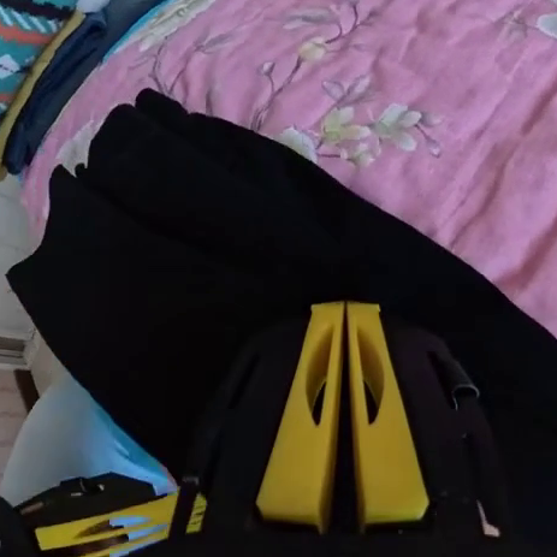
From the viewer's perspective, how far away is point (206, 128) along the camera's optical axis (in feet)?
0.664

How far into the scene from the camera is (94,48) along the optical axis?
370 mm

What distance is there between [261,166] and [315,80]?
0.073m

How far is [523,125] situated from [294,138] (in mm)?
128

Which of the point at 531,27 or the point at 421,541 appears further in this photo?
the point at 531,27

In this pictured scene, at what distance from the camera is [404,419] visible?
0.068m

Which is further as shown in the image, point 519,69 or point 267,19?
point 267,19

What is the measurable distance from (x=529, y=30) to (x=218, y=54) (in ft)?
0.760

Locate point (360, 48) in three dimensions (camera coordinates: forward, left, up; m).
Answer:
(0.189, -0.047, 0.152)

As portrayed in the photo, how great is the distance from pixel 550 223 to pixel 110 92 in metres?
0.396

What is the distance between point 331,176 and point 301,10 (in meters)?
0.176

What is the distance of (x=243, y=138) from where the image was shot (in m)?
0.190

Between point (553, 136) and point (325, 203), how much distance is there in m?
0.129

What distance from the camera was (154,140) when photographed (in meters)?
0.205

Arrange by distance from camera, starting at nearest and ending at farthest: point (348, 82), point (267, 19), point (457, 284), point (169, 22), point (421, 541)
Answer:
point (421, 541) < point (457, 284) < point (348, 82) < point (267, 19) < point (169, 22)

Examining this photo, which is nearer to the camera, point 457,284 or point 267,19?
point 457,284

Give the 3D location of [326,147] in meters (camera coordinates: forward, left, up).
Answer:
(0.178, -0.024, 0.072)

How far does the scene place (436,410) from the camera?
6.9 cm

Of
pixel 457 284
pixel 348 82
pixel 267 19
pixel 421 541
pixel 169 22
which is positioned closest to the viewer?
pixel 421 541

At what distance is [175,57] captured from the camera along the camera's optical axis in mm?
273

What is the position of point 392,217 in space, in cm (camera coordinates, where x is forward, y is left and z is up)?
(14.8, -5.2, 2.9)

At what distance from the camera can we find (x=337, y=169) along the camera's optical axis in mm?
172

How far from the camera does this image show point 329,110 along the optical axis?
0.602 feet
